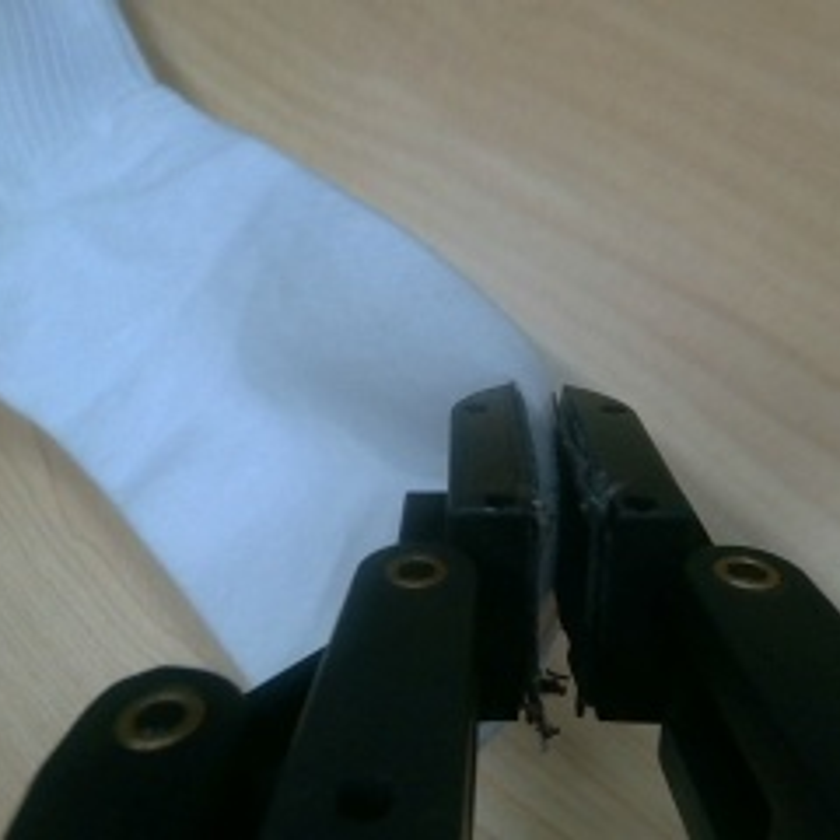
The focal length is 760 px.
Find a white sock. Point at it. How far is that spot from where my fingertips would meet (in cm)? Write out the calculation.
Where the fingertips would meet: pixel (520, 463), depth ~ 11.2 cm
White sock: pixel (134, 271), depth ~ 19.4 cm
Ahead = object depth - fingertip depth = 19.4 - 11.2 = 8.2 cm
Right of the fingertips ~ -9.2 cm
Down from the fingertips ~ -4.4 cm
Total distance = sqrt(ahead**2 + right**2 + down**2) = sqrt(8.2**2 + (-9.2)**2 + (-4.4)**2) = 13.1 cm
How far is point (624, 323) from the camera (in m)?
0.183
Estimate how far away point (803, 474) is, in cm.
16.7
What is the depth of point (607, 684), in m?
0.081
